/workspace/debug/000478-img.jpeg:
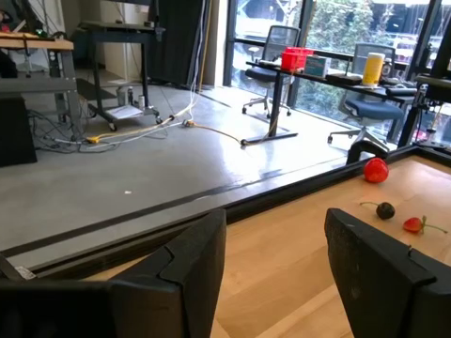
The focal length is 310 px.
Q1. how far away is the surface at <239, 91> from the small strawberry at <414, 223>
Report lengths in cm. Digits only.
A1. 385

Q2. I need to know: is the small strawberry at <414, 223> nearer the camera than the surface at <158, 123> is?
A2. Yep

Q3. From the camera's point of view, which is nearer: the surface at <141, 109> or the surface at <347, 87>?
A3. surface at <347, 87>

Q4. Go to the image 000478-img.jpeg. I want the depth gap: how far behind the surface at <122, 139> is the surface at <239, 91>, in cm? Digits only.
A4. 157

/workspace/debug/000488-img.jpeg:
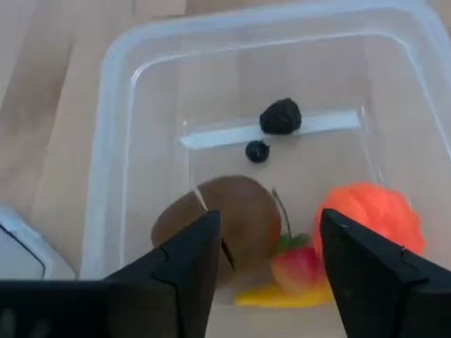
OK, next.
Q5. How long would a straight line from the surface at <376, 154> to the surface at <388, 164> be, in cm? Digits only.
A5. 1

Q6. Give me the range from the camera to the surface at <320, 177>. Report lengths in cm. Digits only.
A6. 19

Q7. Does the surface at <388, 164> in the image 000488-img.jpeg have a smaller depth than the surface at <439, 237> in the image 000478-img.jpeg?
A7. Yep

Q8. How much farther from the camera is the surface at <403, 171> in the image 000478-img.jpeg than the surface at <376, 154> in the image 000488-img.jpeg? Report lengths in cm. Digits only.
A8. 40

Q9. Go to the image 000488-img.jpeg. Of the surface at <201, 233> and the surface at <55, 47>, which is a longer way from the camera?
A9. surface at <55, 47>

